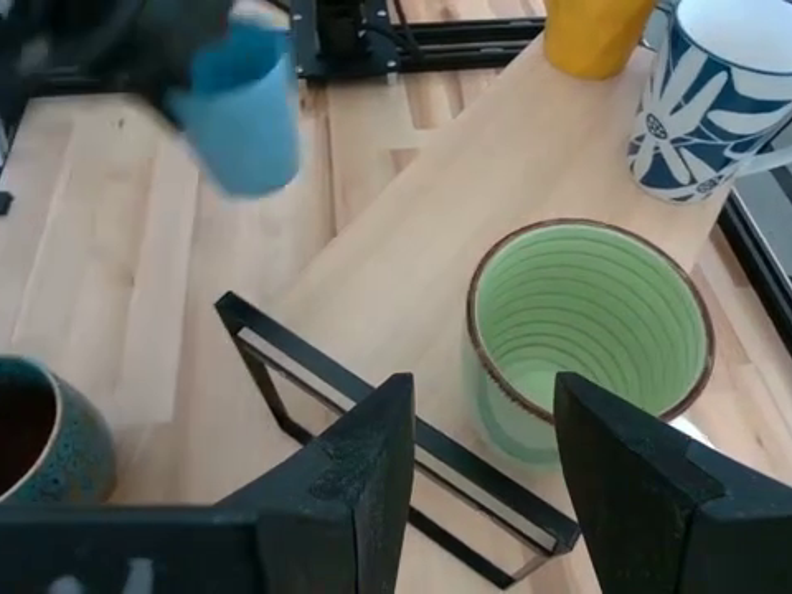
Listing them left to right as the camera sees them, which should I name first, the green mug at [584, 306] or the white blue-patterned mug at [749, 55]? the green mug
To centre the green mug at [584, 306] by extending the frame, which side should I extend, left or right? right
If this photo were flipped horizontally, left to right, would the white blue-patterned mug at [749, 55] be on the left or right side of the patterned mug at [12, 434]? left
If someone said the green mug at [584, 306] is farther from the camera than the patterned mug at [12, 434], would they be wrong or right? wrong
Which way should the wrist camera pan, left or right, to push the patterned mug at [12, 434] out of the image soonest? right
